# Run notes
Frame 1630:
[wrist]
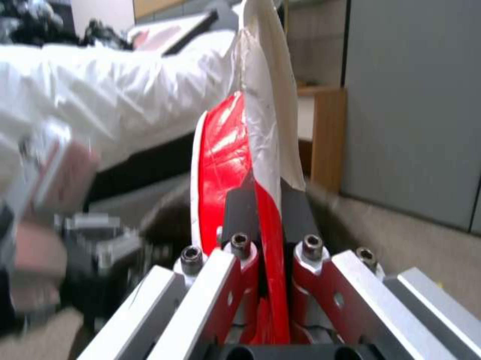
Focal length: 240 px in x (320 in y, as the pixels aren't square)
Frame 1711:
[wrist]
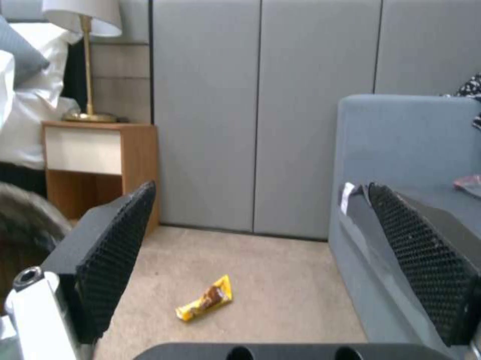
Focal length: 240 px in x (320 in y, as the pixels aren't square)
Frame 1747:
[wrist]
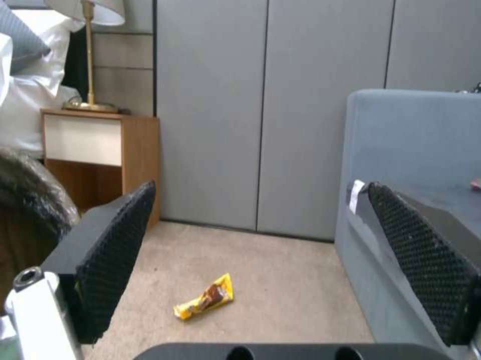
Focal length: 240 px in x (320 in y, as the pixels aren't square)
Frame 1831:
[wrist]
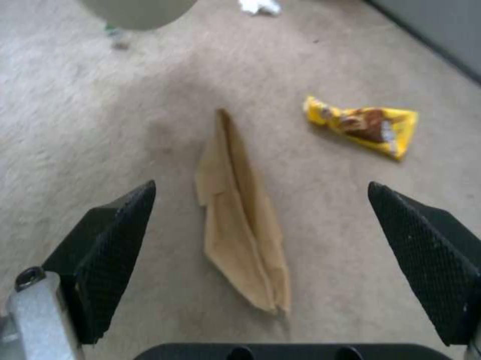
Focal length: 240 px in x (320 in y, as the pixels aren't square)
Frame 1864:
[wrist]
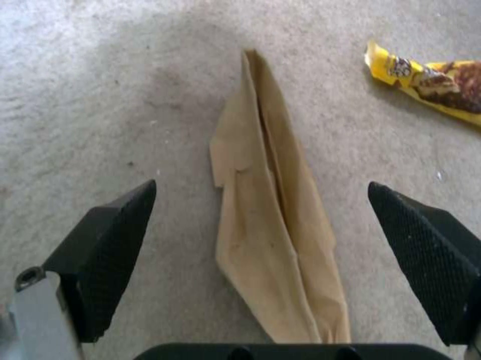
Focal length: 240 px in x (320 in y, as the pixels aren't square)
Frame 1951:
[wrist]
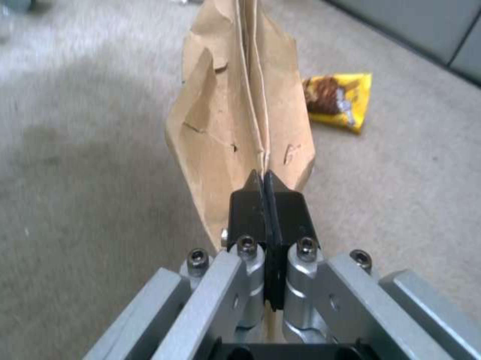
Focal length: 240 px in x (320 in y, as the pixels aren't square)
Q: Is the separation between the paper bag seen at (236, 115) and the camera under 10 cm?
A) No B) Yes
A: A)
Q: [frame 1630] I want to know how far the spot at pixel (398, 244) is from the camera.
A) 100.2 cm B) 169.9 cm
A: A)
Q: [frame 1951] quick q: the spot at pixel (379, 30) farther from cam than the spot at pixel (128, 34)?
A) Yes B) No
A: A)
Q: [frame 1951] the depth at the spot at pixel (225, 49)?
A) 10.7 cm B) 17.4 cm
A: B)
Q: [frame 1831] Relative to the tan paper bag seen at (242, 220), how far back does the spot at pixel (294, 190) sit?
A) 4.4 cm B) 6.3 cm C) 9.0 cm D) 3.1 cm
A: B)
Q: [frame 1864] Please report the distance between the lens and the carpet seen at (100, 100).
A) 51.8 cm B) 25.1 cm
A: B)
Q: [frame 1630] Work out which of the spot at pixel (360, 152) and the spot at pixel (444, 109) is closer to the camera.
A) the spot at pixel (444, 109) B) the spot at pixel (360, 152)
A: A)
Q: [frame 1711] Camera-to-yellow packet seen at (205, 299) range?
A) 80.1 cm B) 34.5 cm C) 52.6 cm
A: A)
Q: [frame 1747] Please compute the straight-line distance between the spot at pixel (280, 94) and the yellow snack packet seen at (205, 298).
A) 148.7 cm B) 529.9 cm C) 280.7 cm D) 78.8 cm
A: D)
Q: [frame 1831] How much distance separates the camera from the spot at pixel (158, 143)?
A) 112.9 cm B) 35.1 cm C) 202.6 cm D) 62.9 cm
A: B)
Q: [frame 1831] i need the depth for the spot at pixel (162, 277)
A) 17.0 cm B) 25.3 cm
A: B)
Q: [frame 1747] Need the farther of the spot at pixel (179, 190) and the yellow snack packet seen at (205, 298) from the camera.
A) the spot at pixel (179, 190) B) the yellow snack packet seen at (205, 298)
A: A)
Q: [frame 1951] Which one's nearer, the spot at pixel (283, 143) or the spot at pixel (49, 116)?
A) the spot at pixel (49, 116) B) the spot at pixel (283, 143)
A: B)
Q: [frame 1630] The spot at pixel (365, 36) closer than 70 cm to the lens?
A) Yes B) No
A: B)
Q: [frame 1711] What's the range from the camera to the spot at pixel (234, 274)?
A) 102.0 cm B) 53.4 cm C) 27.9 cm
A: A)
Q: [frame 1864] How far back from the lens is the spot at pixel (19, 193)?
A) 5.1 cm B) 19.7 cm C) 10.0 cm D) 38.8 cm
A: B)
